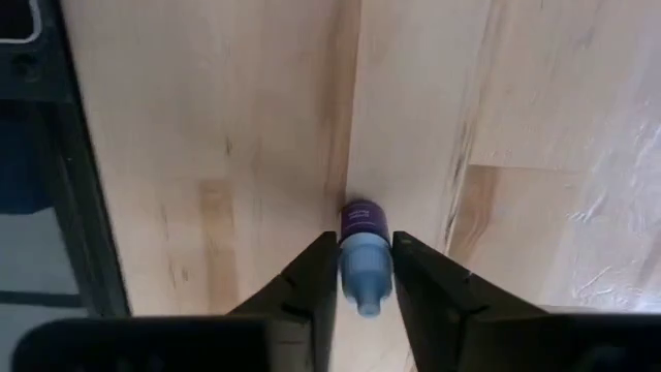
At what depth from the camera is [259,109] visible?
11.1 centimetres

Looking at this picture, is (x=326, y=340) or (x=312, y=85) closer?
(x=326, y=340)

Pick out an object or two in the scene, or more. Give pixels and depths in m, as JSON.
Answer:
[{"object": "tiny food coloring bottle", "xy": [362, 224], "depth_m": 0.107}]

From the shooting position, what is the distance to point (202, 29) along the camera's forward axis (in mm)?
102

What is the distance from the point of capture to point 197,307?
0.477 ft

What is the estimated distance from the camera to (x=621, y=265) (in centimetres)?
13.8

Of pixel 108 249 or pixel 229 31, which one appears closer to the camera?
pixel 229 31

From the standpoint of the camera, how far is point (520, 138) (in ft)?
0.382

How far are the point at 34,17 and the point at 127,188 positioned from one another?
2.26 inches

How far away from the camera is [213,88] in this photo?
0.109 metres

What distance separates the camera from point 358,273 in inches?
3.60

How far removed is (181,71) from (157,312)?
0.342ft

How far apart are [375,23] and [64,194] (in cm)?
12.5

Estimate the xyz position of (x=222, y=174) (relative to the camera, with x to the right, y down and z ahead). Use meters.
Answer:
(-0.041, -0.005, 0.121)

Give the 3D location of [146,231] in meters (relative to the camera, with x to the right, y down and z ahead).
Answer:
(-0.074, 0.017, 0.130)

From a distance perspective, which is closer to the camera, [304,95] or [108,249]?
[304,95]

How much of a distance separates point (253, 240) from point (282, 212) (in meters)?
0.017

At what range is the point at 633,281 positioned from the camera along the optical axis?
0.141 meters
